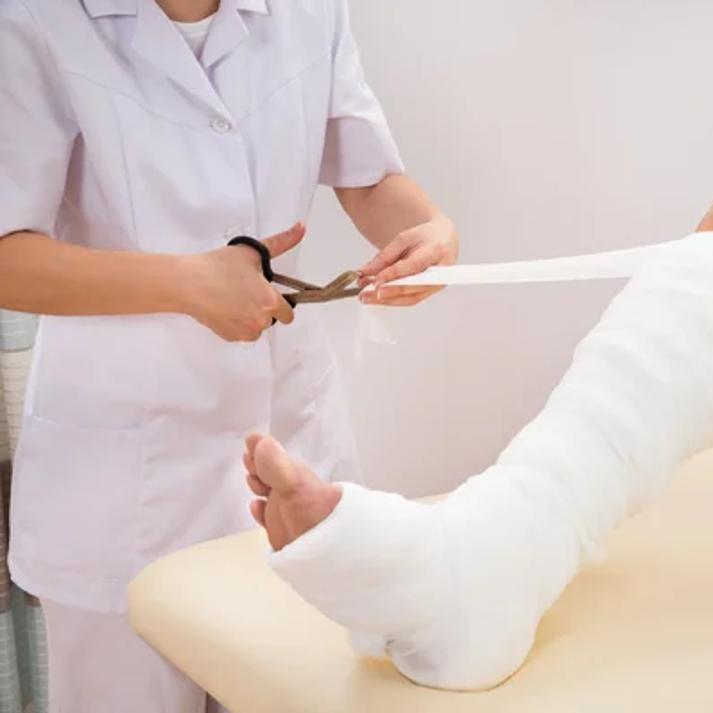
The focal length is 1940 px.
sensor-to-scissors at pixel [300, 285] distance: 1.89 m
